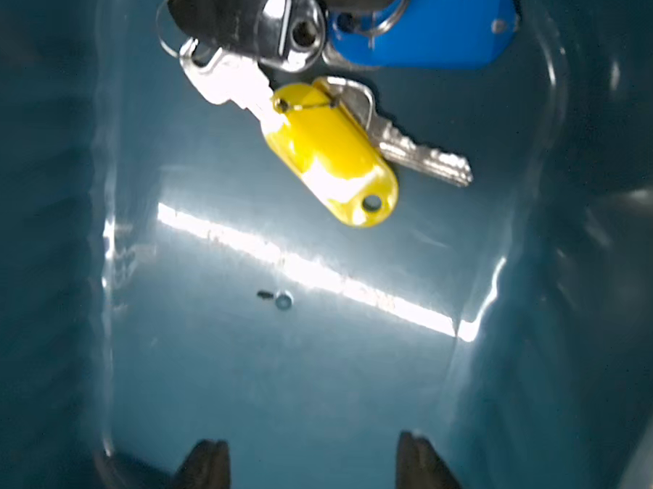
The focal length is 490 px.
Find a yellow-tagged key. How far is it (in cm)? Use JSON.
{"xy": [317, 139], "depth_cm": 14.0}
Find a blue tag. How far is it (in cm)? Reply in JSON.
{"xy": [457, 24], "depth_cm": 12.6}
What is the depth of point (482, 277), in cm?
15.1
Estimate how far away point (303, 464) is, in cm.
18.6
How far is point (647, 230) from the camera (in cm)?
9.6
